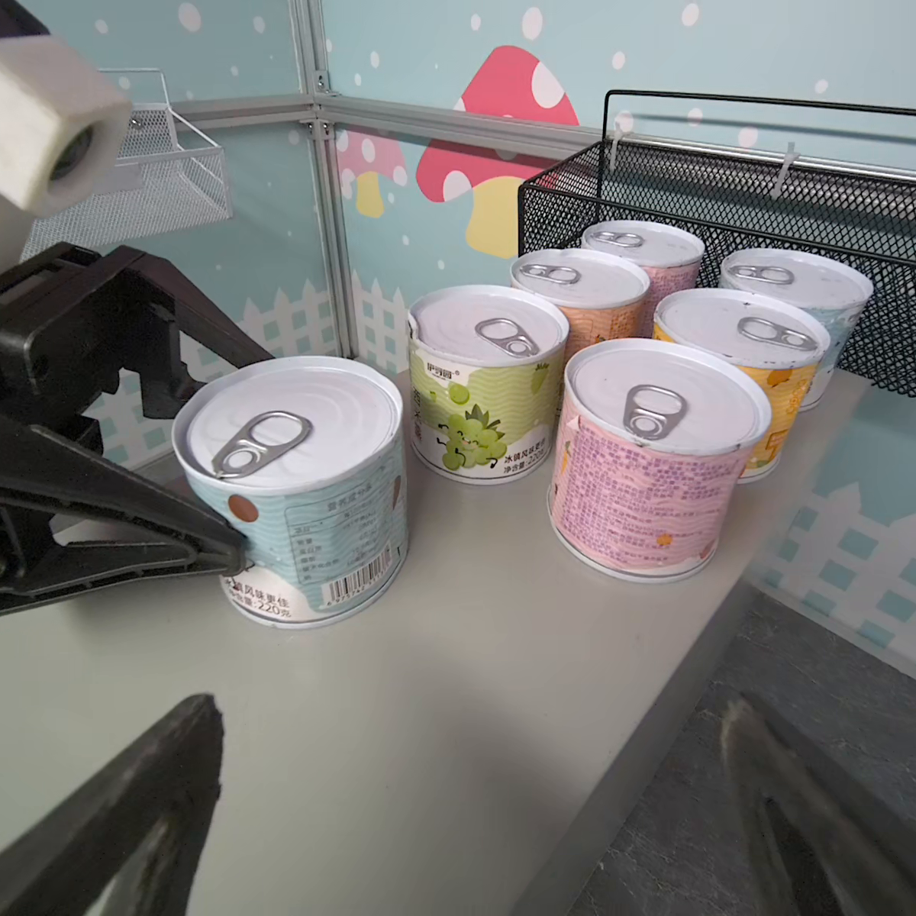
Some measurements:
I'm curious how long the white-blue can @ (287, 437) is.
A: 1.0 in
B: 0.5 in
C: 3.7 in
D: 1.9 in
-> C
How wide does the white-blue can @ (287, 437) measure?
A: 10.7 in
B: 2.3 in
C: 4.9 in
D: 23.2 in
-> B
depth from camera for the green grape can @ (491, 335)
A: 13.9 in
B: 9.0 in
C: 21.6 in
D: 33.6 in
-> B
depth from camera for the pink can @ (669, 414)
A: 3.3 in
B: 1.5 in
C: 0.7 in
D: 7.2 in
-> D
